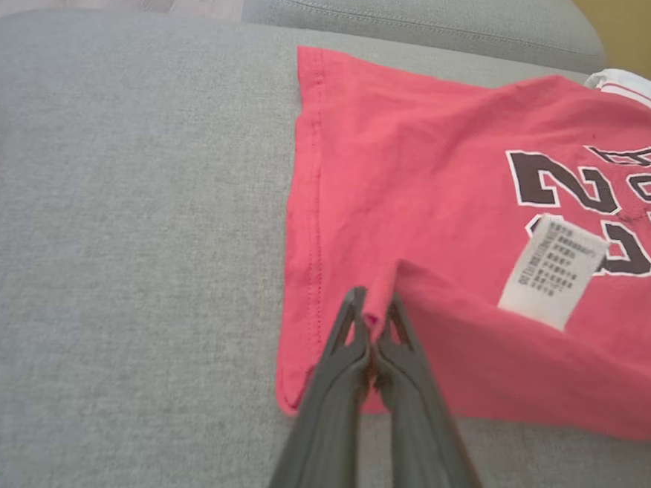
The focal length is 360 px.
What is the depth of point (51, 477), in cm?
12.4
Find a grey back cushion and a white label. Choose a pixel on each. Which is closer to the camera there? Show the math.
Grey back cushion: pixel (416, 12), depth ≈ 47.4 cm
White label: pixel (553, 269), depth ≈ 11.5 cm
Depths: 11.5 < 47.4
Closer to the camera: white label
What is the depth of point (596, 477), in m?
0.160
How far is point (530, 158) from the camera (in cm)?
24.2
